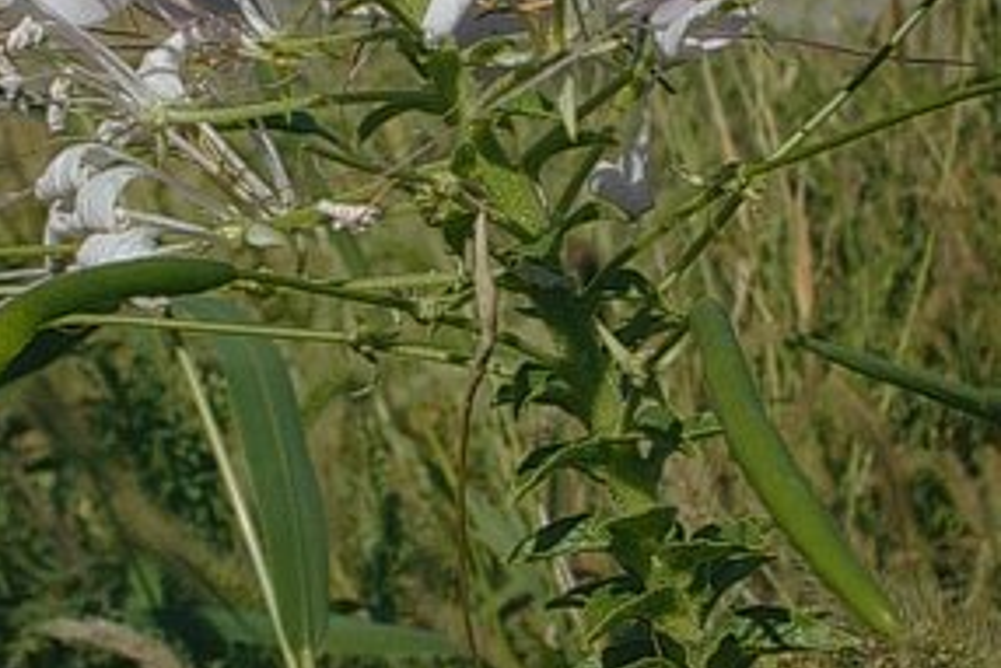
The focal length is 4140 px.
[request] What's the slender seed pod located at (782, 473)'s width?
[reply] The slender seed pod located at (782, 473) measures 0.007 m across.
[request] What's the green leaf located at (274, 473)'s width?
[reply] The green leaf located at (274, 473) measures 0.015 m across.
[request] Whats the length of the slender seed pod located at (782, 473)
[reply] In the real world, the longest dimension of the slender seed pod located at (782, 473) is about 0.054 m.
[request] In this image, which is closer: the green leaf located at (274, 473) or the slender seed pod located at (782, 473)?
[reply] Comparing the green leaf located at (274, 473) and the slender seed pod located at (782, 473), the smaller distance from the camera belongs to the slender seed pod.
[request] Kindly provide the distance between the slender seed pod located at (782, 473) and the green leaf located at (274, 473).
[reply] The estimated distance from the green leaf located at (274, 473) to the slender seed pod located at (782, 473) is 0.386 m.
